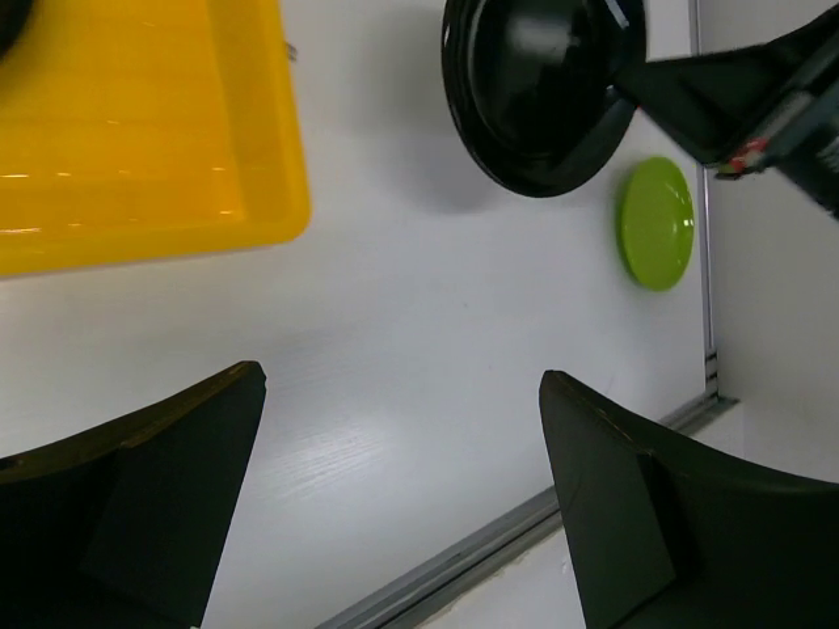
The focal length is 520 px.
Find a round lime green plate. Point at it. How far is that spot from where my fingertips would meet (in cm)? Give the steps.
Where the fingertips would meet: pixel (398, 377), depth ≈ 14.9 cm
Round lime green plate: pixel (657, 203), depth ≈ 59.1 cm
Ahead = object depth - fingertip depth = 59.1 - 14.9 = 44.2 cm
Right of the fingertips ≈ 28.1 cm
Down from the fingertips ≈ -15.0 cm
Distance = √(ahead² + right² + down²) = √(44.2² + 28.1² + (-15.0)²) = 54.5 cm
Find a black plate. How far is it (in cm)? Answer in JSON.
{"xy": [543, 118], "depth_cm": 30.4}
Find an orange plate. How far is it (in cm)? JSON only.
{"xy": [150, 134], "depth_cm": 27.4}
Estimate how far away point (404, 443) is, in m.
0.390
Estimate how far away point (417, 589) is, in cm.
40.3
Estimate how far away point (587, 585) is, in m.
0.105
